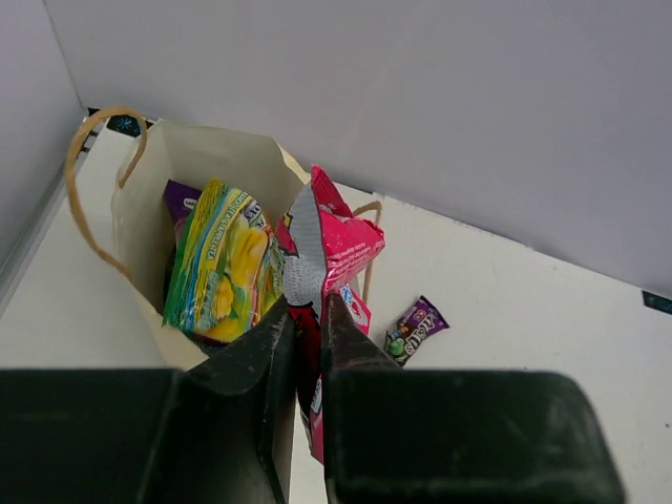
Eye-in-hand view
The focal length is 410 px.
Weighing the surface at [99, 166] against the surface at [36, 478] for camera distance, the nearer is the surface at [36, 478].
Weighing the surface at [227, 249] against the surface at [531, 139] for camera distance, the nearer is the surface at [227, 249].
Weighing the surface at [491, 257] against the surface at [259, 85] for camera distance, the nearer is the surface at [259, 85].
